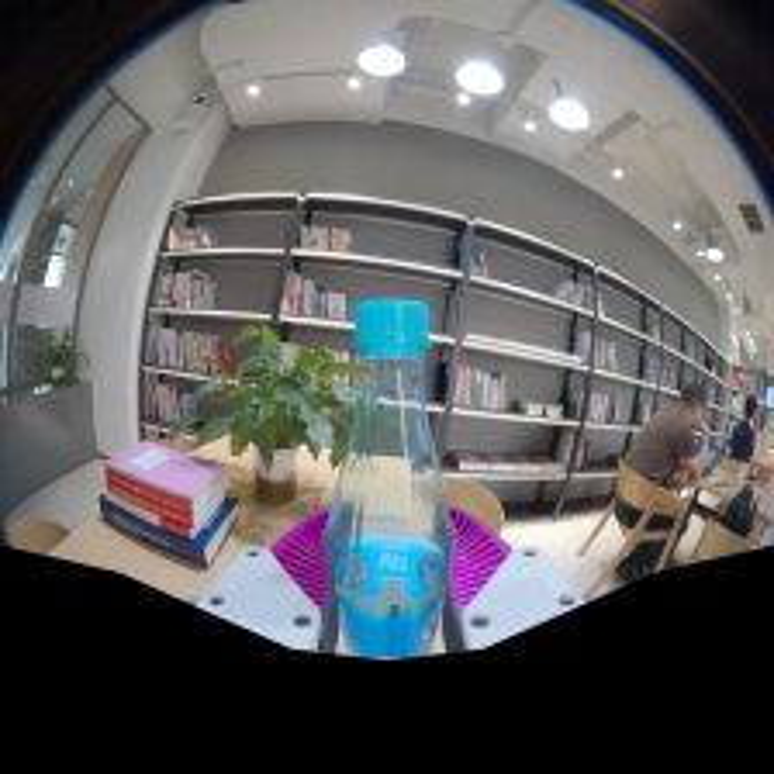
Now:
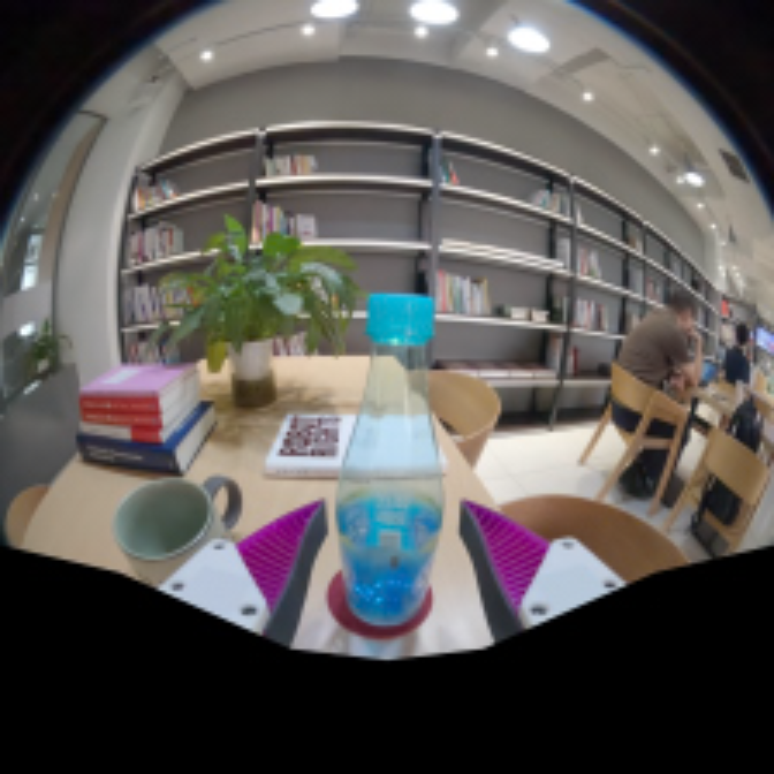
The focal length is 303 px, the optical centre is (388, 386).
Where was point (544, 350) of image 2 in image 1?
[555, 444]
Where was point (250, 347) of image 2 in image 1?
[277, 454]
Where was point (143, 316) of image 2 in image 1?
[166, 360]
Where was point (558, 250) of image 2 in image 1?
[577, 343]
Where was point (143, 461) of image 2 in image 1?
[170, 546]
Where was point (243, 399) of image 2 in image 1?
[265, 497]
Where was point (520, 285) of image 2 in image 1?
[537, 379]
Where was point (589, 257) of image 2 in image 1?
[607, 349]
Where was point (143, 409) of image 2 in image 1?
[174, 506]
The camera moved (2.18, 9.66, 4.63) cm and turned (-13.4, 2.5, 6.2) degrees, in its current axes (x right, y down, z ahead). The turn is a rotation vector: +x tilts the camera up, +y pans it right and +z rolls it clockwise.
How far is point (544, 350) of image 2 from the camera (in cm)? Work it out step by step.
In image 1: (555, 444)
Lens distortion: too large to triangulate
Depth by eye ≈ 226.2 cm
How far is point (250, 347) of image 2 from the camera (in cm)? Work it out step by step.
In image 1: (277, 454)
Lens distortion: too large to triangulate
Depth by eye ≈ 52.1 cm
